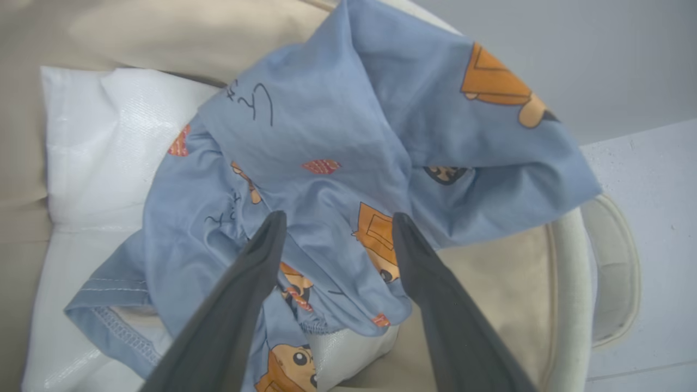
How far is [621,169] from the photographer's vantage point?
0.471m

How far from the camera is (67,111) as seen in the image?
0.552 feet

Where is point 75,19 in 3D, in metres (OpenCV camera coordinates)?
(-0.132, -0.084, 0.122)

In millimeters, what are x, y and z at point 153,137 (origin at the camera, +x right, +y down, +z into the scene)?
(-128, -35, 176)

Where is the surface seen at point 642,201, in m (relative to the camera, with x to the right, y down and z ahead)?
(0.561, 0.021, 0.480)

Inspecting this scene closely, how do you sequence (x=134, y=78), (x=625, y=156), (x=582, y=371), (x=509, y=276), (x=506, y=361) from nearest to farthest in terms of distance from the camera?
(x=506, y=361)
(x=582, y=371)
(x=509, y=276)
(x=134, y=78)
(x=625, y=156)

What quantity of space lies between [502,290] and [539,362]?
0.031 m

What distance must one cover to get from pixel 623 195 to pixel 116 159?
0.720 meters

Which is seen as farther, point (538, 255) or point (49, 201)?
point (49, 201)

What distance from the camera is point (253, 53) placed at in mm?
143

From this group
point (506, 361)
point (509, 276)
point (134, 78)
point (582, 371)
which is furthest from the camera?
point (134, 78)

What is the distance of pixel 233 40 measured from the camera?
0.136 meters

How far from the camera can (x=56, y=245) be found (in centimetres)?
17.8

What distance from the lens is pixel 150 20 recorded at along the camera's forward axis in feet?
0.410

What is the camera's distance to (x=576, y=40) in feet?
0.404

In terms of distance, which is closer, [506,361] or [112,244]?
[506,361]

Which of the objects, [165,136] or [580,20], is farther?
[165,136]

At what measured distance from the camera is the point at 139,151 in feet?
0.577

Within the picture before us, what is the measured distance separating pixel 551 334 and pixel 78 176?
0.935ft

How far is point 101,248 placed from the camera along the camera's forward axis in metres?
0.181

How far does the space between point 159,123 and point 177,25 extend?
0.073 meters

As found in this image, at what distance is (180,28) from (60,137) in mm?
126

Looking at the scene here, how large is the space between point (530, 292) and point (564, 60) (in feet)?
0.403
